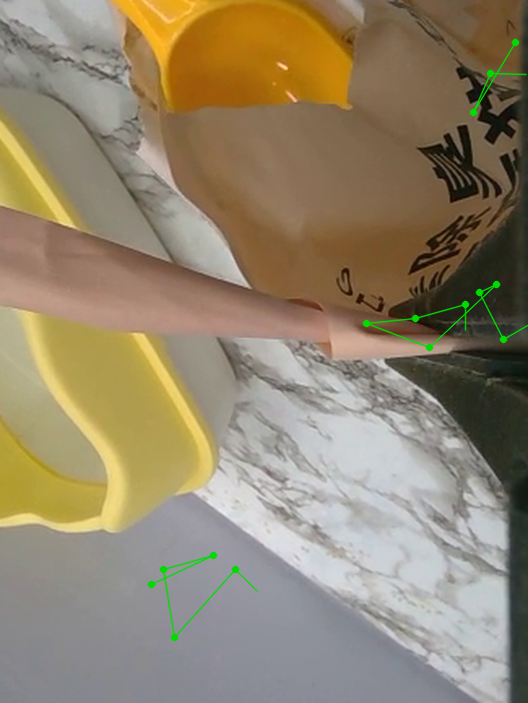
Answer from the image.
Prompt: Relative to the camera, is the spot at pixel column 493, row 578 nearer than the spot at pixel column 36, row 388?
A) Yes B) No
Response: A) Yes

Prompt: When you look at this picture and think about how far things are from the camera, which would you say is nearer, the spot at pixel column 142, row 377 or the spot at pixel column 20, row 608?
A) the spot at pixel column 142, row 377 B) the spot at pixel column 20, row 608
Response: A) the spot at pixel column 142, row 377

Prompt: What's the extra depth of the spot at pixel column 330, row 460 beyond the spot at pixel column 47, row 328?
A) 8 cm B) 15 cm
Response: B) 15 cm

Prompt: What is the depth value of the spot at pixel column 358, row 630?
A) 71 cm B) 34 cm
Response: A) 71 cm

